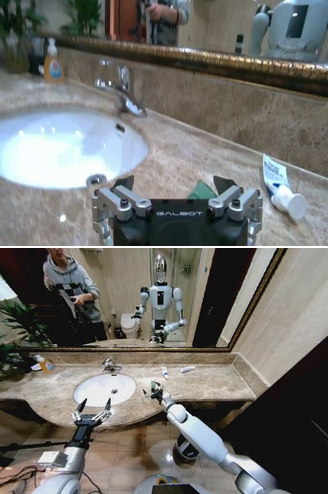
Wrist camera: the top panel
What's the range from the camera to point (305, 181) in centimetres? -> 34.7 cm
If I'm looking through this camera, how far away is point (139, 135) in centimetres? -> 48.2 cm
Can you tell if point (269, 225) is closer to the camera than point (292, 79)? Answer yes or no. -> Yes
How far away does point (173, 154) sit from the point where this was shot in centimetres? -> 38.2 cm
Please estimate how far point (139, 135) lies from point (269, 225). Give it in centimetres. -> 34.2 cm
